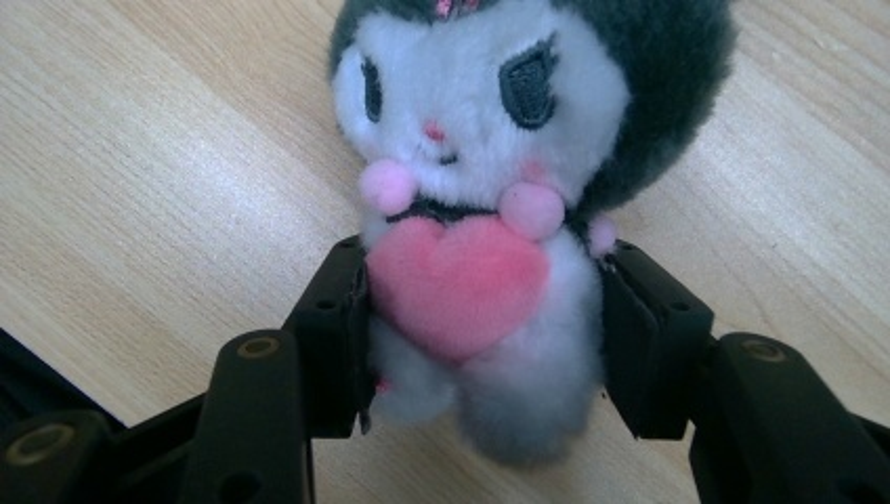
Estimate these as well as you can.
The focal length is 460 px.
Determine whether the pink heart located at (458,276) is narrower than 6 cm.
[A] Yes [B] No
A
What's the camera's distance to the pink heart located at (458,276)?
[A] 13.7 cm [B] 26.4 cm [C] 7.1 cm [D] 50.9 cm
C
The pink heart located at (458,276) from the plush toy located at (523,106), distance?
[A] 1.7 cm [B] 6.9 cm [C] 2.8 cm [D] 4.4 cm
C
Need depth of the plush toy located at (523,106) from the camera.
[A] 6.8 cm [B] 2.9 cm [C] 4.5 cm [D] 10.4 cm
A
